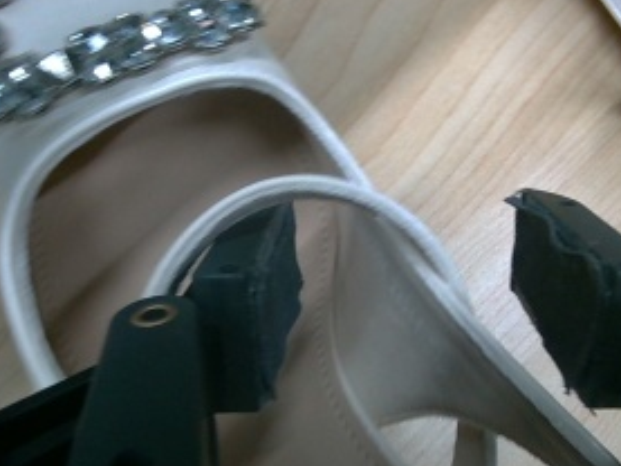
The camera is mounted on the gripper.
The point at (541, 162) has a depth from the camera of fifteen centimetres.
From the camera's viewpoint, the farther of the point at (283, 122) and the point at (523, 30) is the point at (523, 30).
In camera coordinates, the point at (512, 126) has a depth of fifteen centimetres.
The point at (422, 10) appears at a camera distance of fifteen centimetres.
